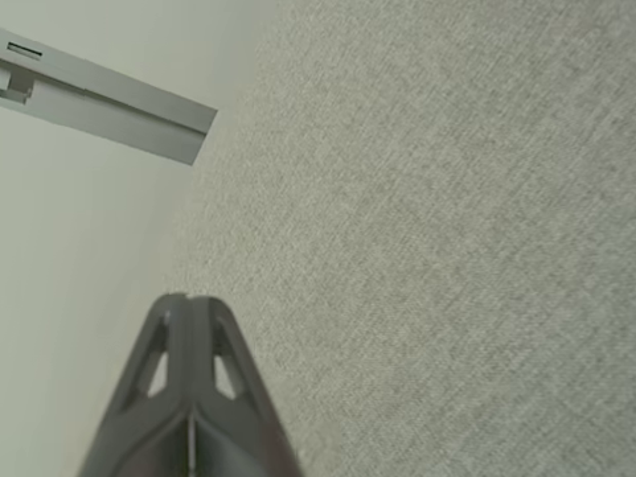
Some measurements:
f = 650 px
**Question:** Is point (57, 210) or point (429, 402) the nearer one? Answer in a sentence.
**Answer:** Point (429, 402) is closer.

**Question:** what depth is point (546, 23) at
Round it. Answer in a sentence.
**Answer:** The camera is 0.20 metres from point (546, 23).

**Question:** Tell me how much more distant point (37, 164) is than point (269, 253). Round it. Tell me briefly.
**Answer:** Estimated 0.24 metres.

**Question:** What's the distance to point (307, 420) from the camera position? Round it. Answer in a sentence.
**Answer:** It's 0.24 metres away.

